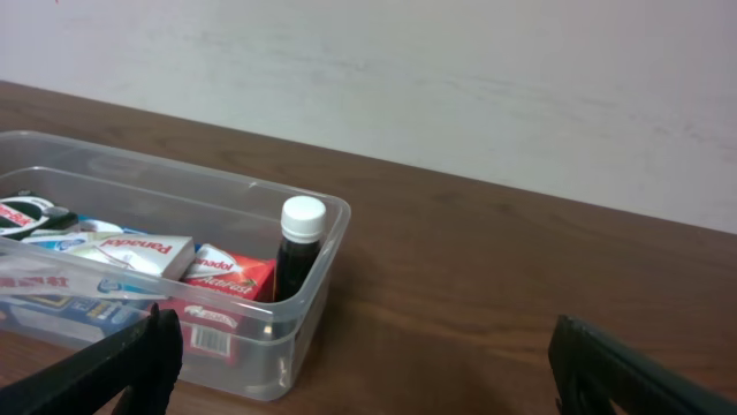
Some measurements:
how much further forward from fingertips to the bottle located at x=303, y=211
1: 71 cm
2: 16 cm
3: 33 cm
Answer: 2
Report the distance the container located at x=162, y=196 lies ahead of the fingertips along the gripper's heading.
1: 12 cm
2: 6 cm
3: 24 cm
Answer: 3
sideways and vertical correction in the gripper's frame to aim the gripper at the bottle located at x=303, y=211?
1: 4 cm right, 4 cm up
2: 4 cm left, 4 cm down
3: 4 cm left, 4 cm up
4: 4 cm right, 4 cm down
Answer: 2
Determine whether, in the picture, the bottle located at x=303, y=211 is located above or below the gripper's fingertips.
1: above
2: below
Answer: 1
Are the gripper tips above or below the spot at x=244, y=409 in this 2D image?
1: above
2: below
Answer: 1
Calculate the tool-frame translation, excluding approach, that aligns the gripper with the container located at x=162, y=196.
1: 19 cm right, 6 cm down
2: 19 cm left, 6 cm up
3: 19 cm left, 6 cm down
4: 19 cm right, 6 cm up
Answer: 3
